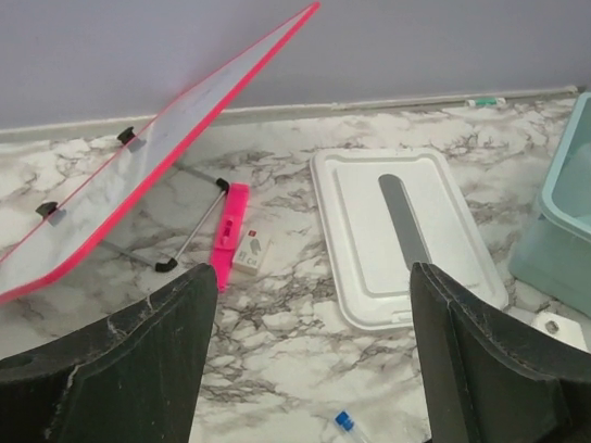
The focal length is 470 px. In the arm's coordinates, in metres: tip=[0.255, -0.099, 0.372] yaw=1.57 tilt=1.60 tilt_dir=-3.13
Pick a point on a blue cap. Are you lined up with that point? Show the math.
Blue cap: at (342, 419)
Where the gripper would land, going straight down: below the image
Error right in the image ≈ 0.071 m
Error up in the image ≈ 0.072 m
Image right, in the arm's axes = (cos(yaw), sin(yaw)) = (cos(1.57), sin(1.57)) = (0.001, 1.000)
Image up, in the arm's axes = (-sin(yaw), cos(yaw)) = (-1.000, 0.001)
Move = error right × image right + error up × image up = 0.071 × (0.001, 1.000) + 0.072 × (-1.000, 0.001) = (-0.072, 0.071) m
Goal = tip + move = (0.255, -0.099) + (-0.072, 0.071) = (0.183, -0.028) m
Length of the move = √((-0.072)² + 0.071²) = 0.101 m
Lined up (within 0.02 m)? 0.101 ≥ 0.02, so no
